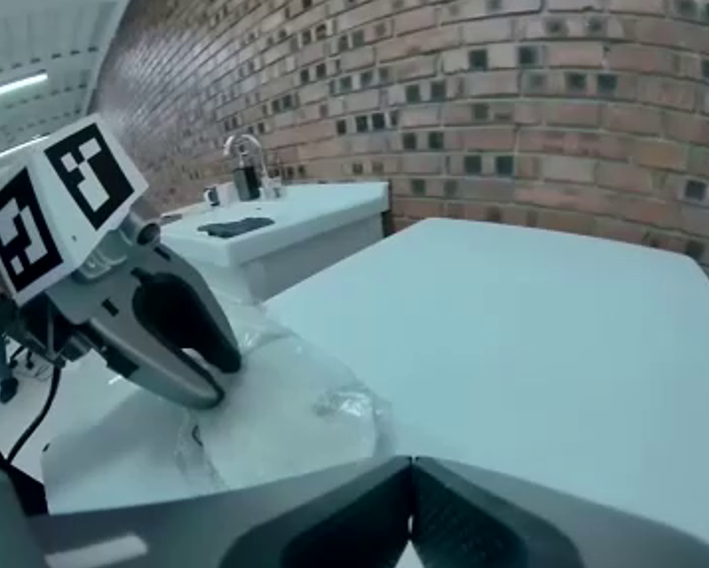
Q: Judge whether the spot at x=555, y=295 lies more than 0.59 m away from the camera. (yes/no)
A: No
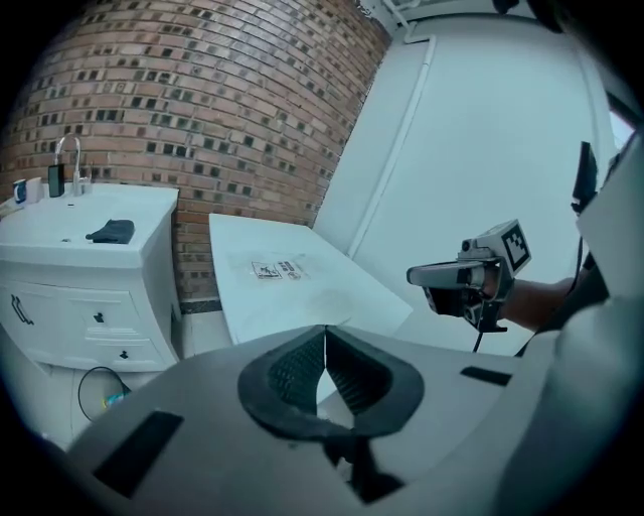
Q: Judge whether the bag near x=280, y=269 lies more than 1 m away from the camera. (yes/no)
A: No
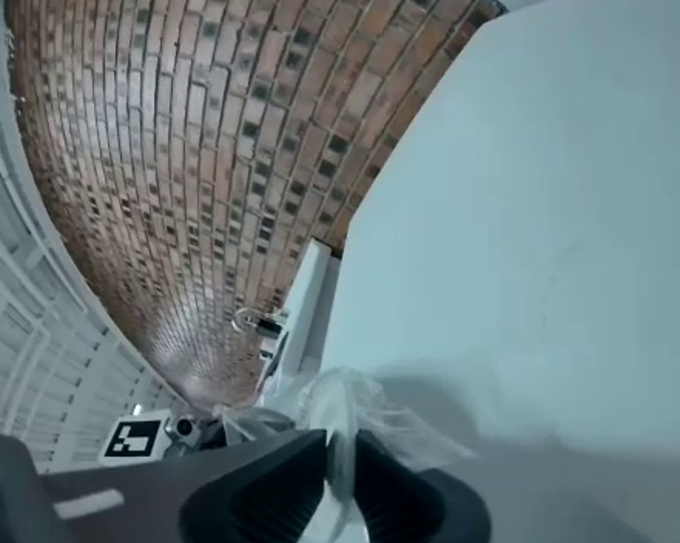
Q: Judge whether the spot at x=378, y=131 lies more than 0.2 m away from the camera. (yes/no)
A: Yes
